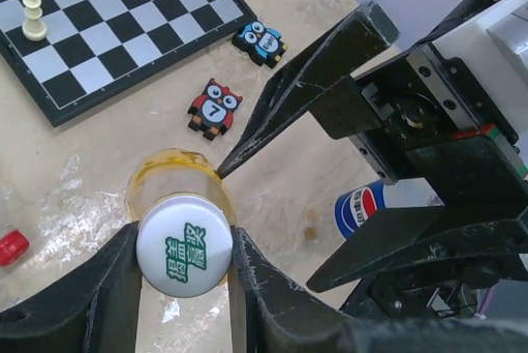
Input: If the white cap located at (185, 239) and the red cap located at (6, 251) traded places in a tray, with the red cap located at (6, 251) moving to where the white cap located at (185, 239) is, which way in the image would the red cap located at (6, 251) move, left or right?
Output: Right.
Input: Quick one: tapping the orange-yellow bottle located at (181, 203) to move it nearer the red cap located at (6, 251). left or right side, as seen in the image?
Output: Right.
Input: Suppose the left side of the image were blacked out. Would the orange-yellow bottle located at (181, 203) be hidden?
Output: Yes.
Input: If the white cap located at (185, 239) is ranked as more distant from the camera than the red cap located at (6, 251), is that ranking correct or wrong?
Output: Wrong.
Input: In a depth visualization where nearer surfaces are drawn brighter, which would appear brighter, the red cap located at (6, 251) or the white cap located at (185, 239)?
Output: The white cap.
